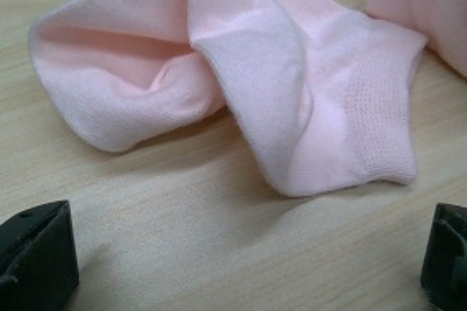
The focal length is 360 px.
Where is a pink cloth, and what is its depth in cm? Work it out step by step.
Location: (319, 114)
Edge pixels: (51, 97), (406, 97)
Size in pixels = 406 - 51 = 355 px
True size ~ 10.8 cm
Distance from the camera = focal length * true size / size in pixels = 360 * 10.8 / 355 = 11.0 cm
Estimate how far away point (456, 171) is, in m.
0.111
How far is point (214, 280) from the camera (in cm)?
9.6
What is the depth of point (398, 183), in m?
0.109
